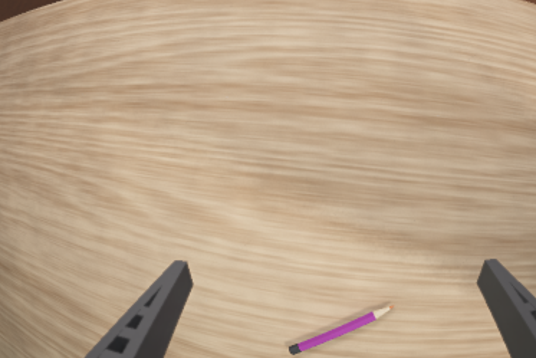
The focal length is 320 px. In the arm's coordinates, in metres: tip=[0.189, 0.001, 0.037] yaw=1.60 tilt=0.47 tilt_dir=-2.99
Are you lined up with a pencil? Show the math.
Pencil: at (338, 331)
Where the gripper would land: (339, 230)
Offset right in the picture ~ 0.001 m
Offset up in the picture ~ -0.075 m
Picture right, in the arm's axes = (cos(yaw), sin(yaw)) = (cos(1.60), sin(1.60)) = (-0.029, 1.000)
Picture up, in the arm's axes = (-sin(yaw), cos(yaw)) = (-1.000, -0.029)
Move = offset right * picture right + offset up * picture up = 0.001 * (-0.029, 1.000) + (-0.075) * (-1.000, -0.029) = (0.075, 0.003) m
New position = tip + move = (0.189, 0.001) + (0.075, 0.003) = (0.264, 0.004) m
Distance to move = sqrt(0.075**2 + 0.003**2) = 0.075 m
Lined up (within 0.02 m)? 0.075 >= 0.02, so no
